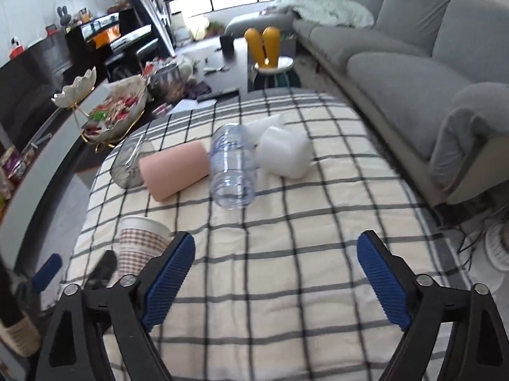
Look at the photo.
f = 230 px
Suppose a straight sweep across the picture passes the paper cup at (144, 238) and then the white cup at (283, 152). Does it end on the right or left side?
Right.
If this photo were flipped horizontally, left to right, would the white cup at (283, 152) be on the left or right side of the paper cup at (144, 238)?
Left.
